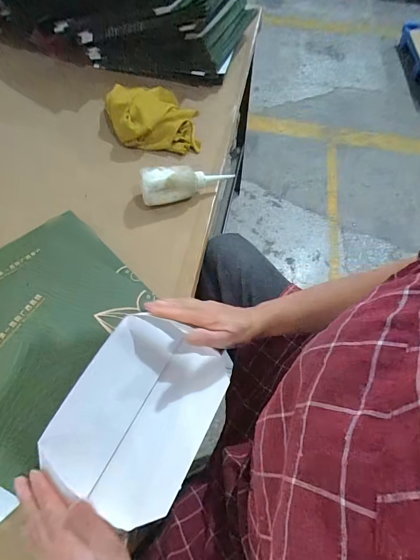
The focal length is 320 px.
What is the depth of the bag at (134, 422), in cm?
37.8
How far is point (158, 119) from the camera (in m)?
0.615
